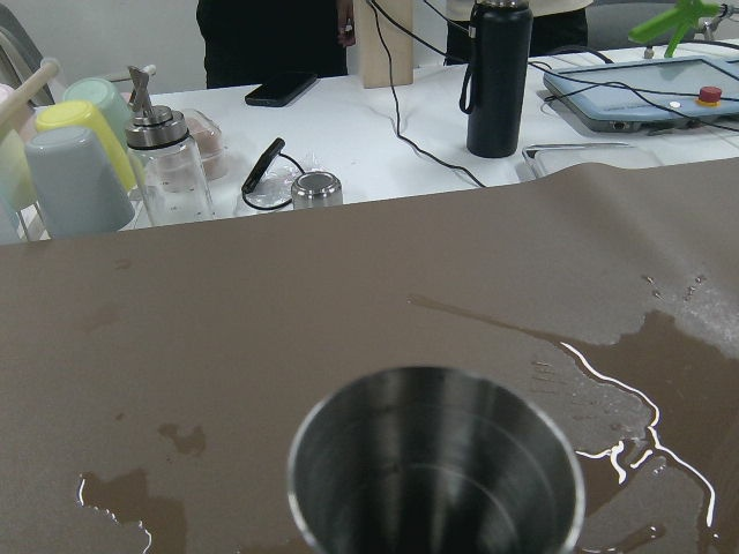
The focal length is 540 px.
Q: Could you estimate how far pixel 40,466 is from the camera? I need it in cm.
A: It's about 26.2 cm away.
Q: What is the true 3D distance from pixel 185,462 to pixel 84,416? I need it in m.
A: approx 0.069 m
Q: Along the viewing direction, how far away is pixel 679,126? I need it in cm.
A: Approximately 78.0 cm.
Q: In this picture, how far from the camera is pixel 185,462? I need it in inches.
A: It's roughly 10.3 in from the lens.
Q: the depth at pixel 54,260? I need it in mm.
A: Looks like 405 mm.
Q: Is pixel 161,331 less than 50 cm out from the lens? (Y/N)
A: Y
